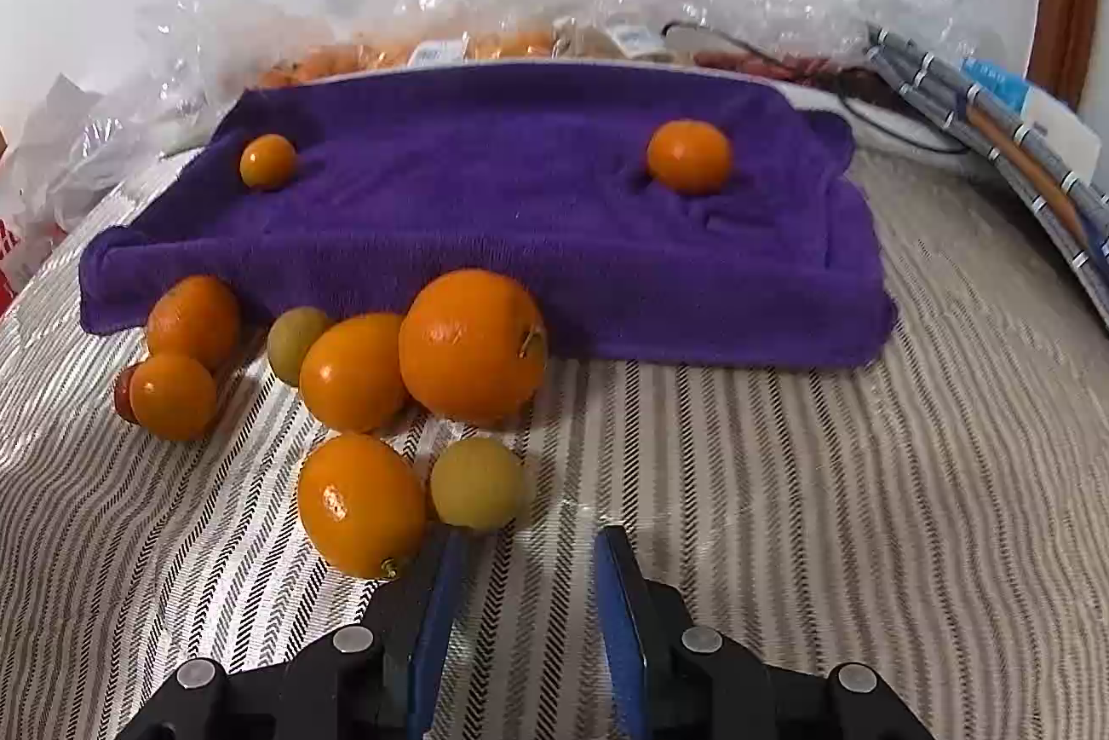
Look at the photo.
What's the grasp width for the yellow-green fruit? 0.9 in
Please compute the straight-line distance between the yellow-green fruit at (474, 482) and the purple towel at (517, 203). 5.8 in
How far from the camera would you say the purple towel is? 8.7 in
